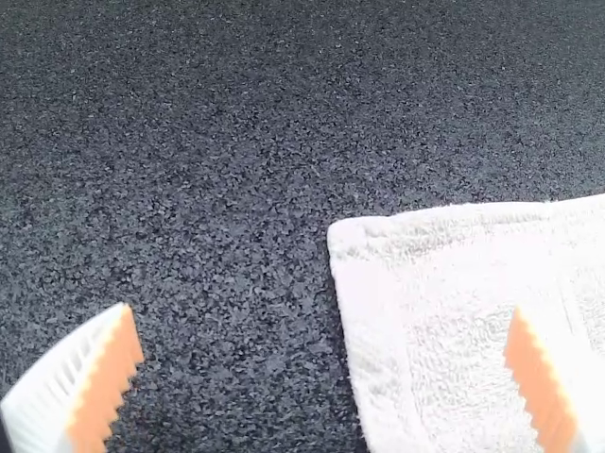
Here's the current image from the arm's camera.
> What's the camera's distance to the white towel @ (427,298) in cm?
Approx. 16.1 cm.
